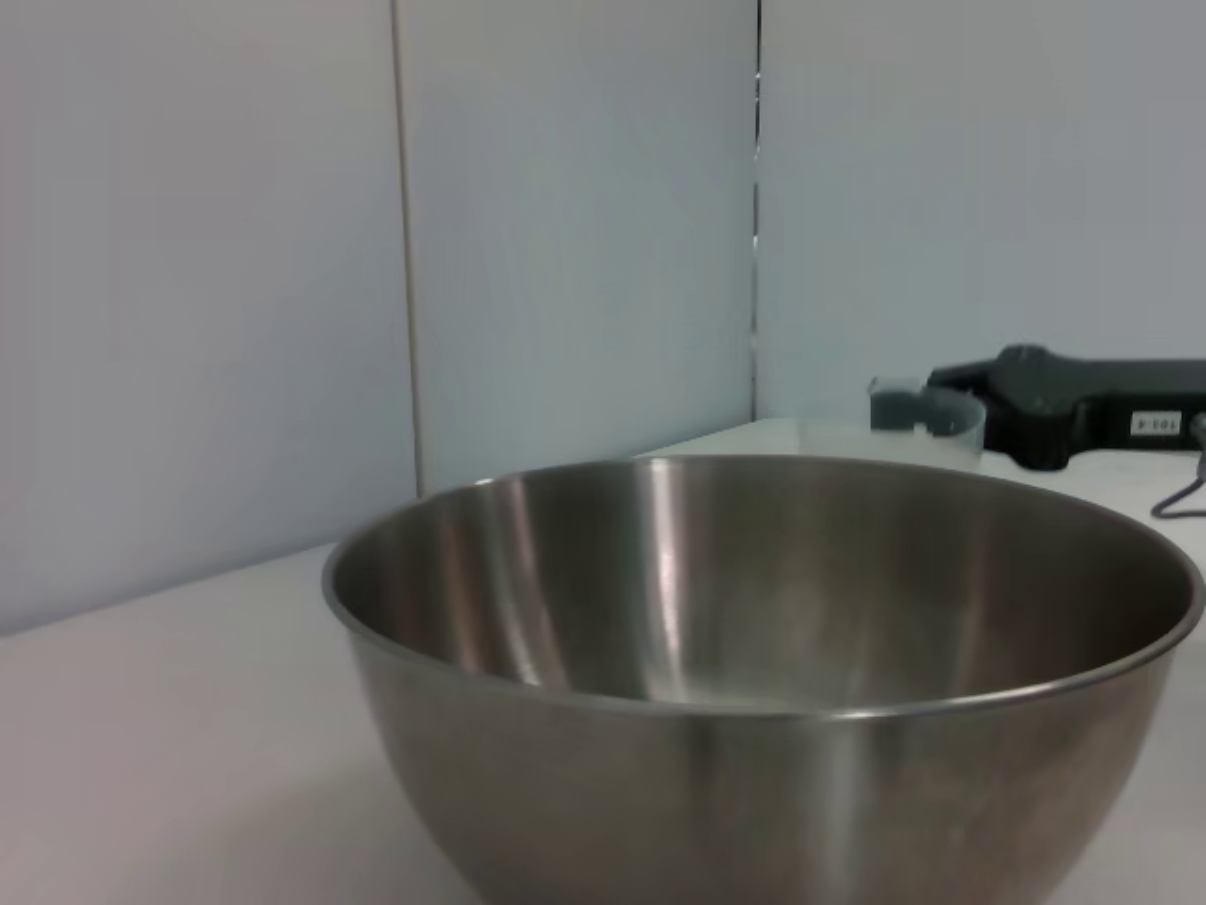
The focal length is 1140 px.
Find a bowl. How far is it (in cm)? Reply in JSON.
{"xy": [760, 679], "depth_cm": 39.5}
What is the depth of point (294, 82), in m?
0.595
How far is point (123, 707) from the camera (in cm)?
43.5
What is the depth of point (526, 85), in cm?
72.5
